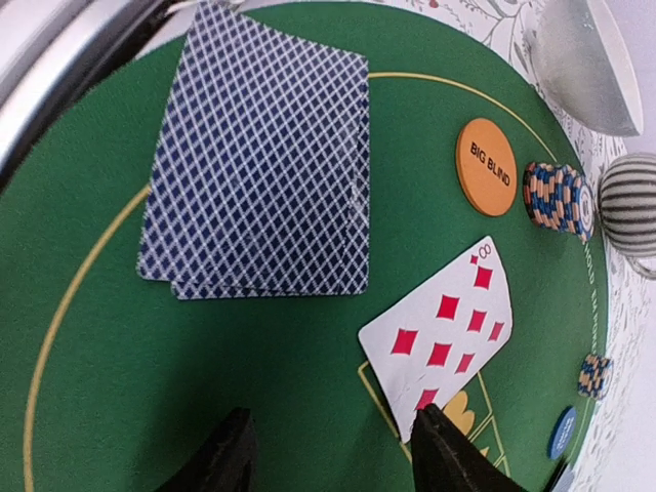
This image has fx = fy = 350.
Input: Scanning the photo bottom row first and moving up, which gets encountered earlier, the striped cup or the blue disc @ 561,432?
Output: the blue disc
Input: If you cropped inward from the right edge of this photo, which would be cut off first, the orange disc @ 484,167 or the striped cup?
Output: the striped cup
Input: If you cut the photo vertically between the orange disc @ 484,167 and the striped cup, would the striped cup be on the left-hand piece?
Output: no
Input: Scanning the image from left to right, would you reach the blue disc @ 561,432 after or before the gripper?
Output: after
